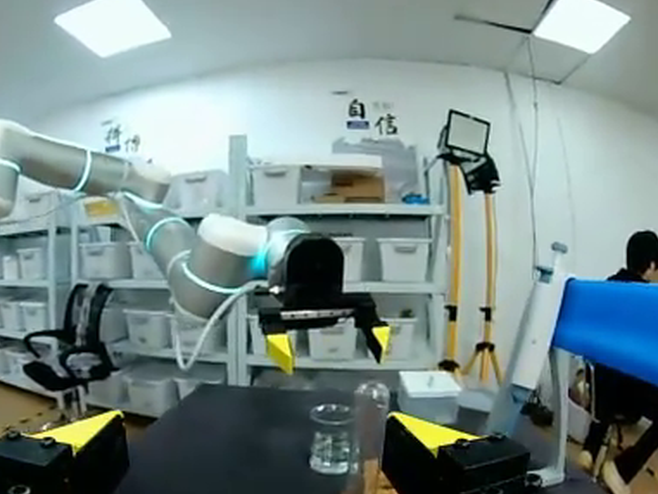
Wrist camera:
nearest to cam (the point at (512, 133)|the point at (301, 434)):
the point at (301, 434)
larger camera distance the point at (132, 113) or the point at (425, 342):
the point at (132, 113)
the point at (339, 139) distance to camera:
2.52 m
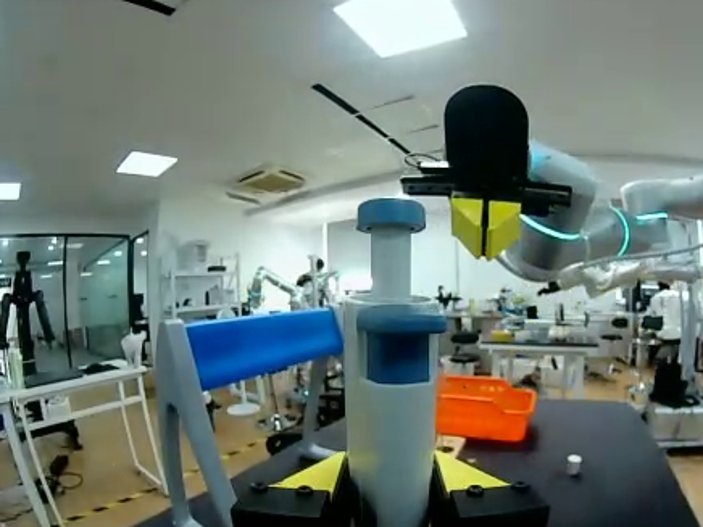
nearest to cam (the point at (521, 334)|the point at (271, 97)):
the point at (521, 334)
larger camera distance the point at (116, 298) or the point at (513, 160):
the point at (116, 298)
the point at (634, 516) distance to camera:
0.22 m
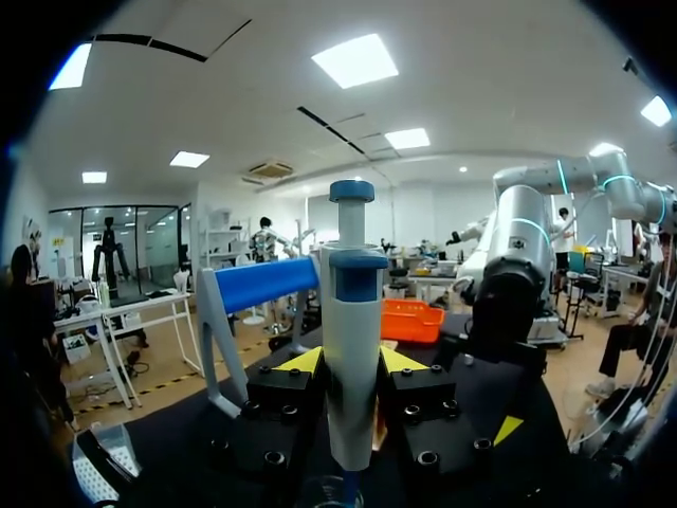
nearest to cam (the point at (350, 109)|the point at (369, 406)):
the point at (369, 406)
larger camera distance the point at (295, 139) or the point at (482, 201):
the point at (482, 201)
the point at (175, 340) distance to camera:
2.06 m
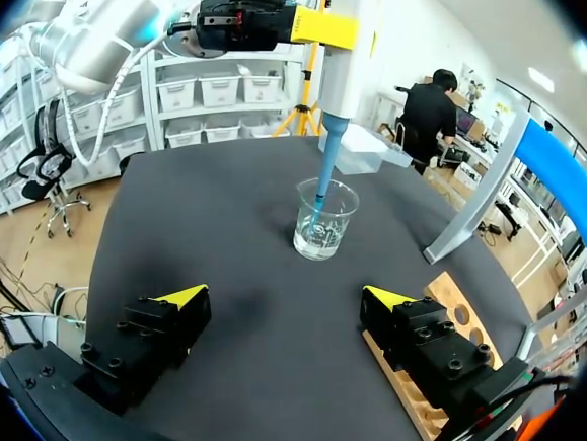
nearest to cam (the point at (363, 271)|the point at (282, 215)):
the point at (363, 271)
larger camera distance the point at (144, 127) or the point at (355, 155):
the point at (144, 127)
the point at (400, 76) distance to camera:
2.10 m
